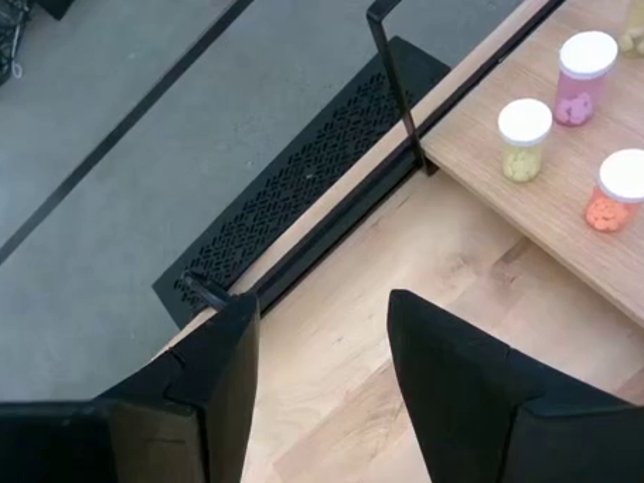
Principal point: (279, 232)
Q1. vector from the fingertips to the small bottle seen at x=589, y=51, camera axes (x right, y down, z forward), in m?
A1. 0.157, -0.117, 0.136

